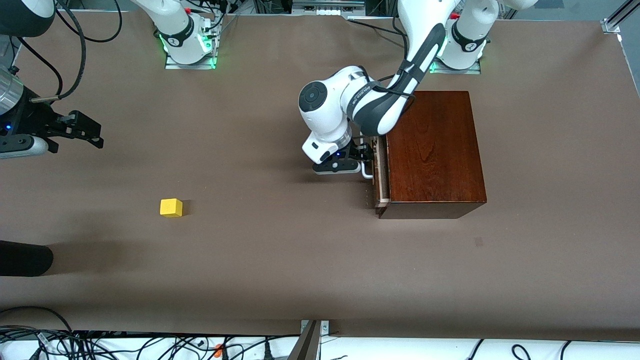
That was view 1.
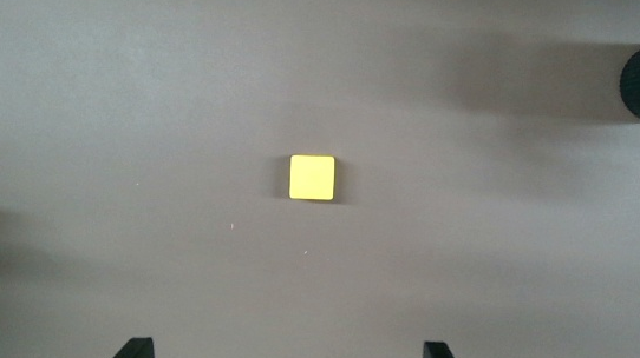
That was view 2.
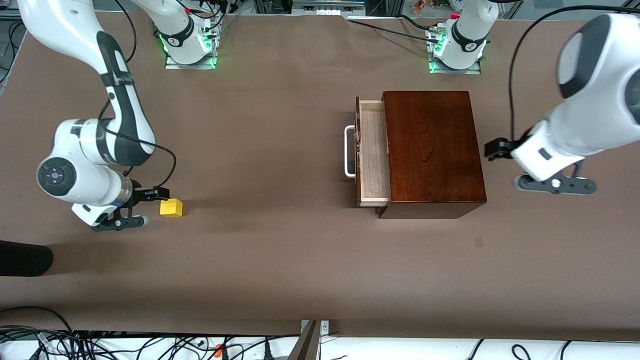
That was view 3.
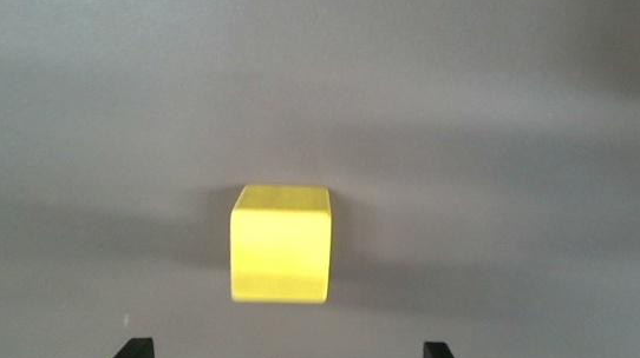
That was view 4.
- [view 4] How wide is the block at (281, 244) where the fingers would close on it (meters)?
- Roughly 0.051m.
